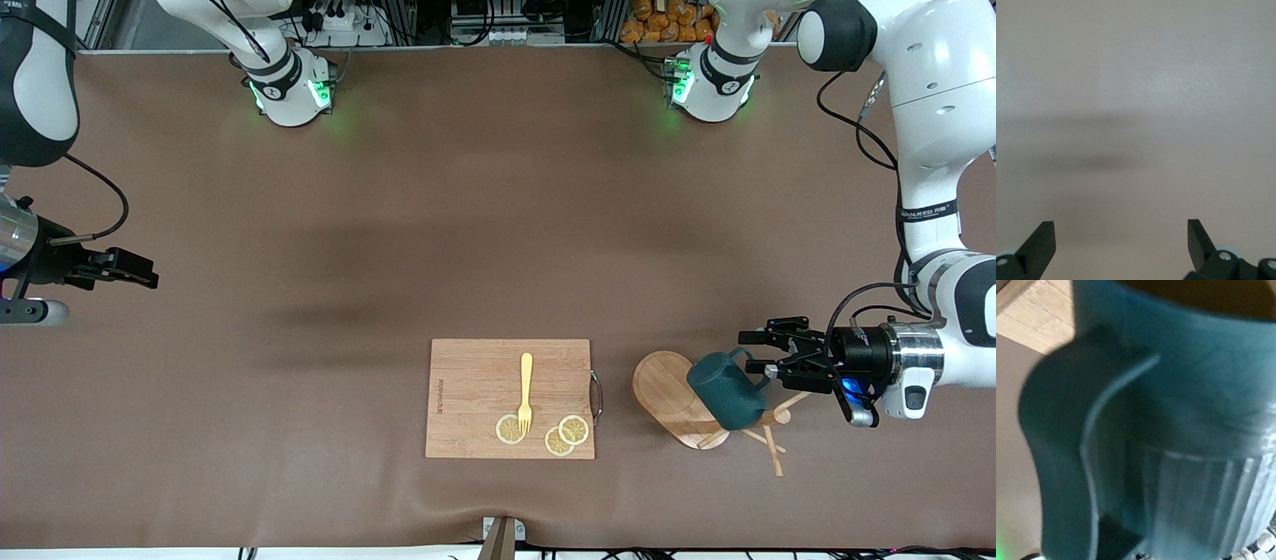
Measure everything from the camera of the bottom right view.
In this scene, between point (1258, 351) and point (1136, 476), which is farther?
point (1136, 476)

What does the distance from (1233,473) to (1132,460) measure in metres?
0.027

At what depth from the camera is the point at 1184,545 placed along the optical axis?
0.471ft

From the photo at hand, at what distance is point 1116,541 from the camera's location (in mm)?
137

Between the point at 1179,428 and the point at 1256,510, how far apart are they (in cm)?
4.4

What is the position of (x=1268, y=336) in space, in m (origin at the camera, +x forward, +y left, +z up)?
(0.100, -0.029, 0.018)

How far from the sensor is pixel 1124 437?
0.407 feet

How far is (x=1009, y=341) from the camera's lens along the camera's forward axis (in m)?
0.488

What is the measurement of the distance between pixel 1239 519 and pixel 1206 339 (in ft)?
0.210

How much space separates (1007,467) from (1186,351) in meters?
0.641

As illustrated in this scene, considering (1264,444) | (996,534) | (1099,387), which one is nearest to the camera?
(1099,387)

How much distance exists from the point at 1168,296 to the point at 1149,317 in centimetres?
1.1

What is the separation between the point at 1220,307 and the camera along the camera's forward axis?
10.8 cm

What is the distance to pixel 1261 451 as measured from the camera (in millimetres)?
123

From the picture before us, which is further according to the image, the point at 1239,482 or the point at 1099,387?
the point at 1239,482

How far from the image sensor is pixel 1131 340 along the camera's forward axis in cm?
10.6

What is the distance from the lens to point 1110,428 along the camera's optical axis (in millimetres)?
125

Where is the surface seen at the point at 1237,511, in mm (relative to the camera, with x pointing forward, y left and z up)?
(137, -30, -28)

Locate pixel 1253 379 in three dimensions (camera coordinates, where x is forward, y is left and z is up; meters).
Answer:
(0.107, -0.027, 0.009)

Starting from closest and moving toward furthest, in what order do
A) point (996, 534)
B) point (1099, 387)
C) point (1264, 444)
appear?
point (1099, 387) → point (1264, 444) → point (996, 534)

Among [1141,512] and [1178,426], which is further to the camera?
[1141,512]

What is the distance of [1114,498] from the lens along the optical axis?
13.8 centimetres

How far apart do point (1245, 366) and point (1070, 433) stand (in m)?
0.041
